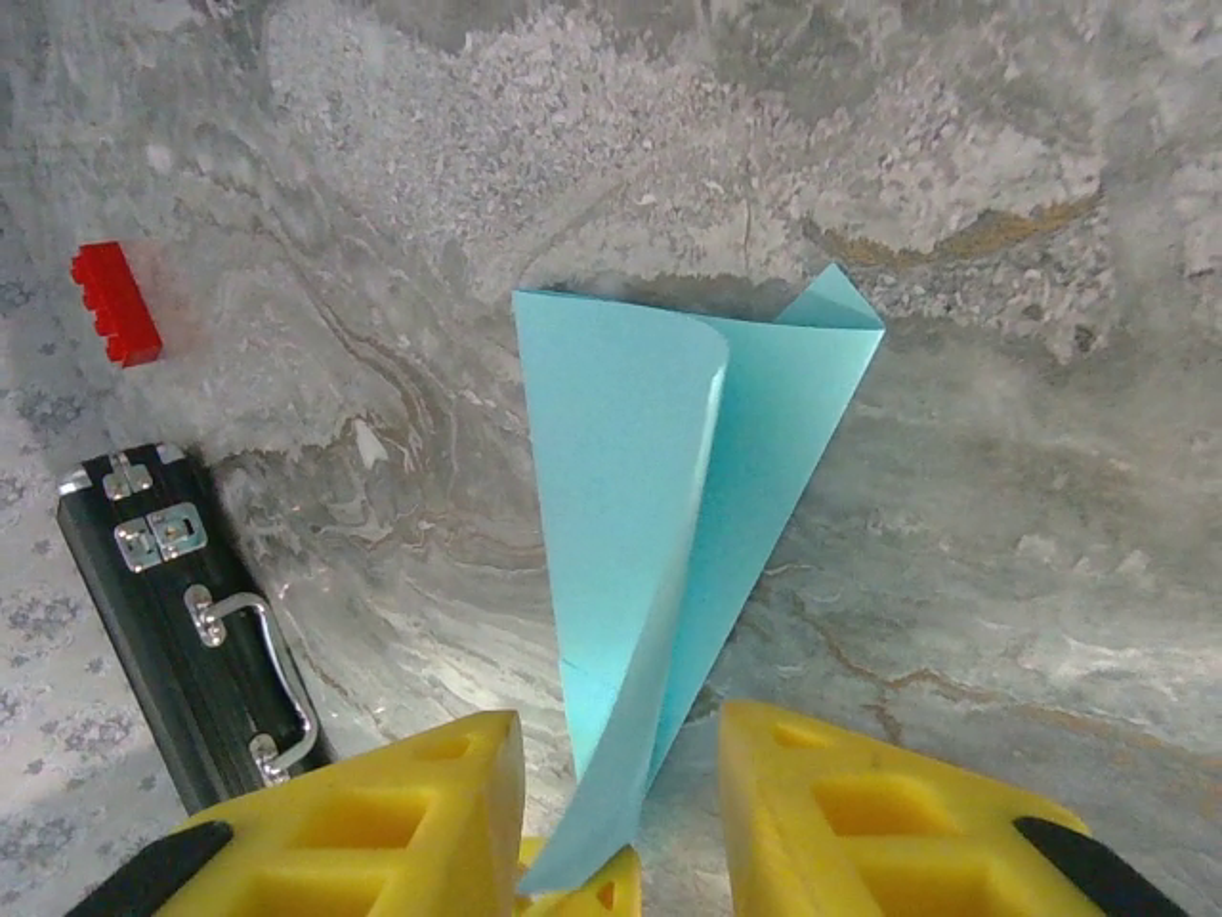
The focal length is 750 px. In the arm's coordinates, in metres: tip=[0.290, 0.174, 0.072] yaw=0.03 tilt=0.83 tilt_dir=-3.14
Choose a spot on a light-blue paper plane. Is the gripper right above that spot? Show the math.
Light-blue paper plane: at (650, 440)
Spot straight below the gripper: (862, 568)
Offset right in the image ~ -0.049 m
Offset up in the image ~ 0.011 m
Image right, in the arm's axes = (cos(yaw), sin(yaw)) = (cos(0.03), sin(0.03)) = (1.000, 0.030)
Image up, in the arm's axes = (-sin(yaw), cos(yaw)) = (-0.030, 1.000)
Move = offset right * image right + offset up * image up = -0.049 * (1.000, 0.030) + 0.011 * (-0.030, 1.000) = (-0.049, 0.010) m
Goal = tip + move = (0.290, 0.174) + (-0.049, 0.010) = (0.241, 0.184) m
Length of the move = sqrt((-0.049)**2 + 0.010**2) = 0.050 m
Lined up (within 0.02 m)? 0.050 >= 0.02, so no
